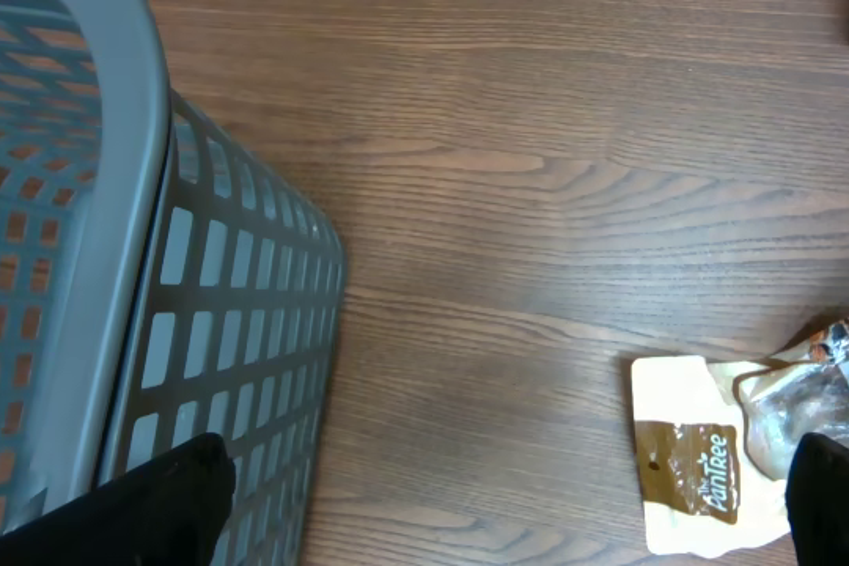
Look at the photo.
To touch the grey basket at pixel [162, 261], the robot must shift its gripper 0.105m to the left, 0.005m up and 0.082m forward.
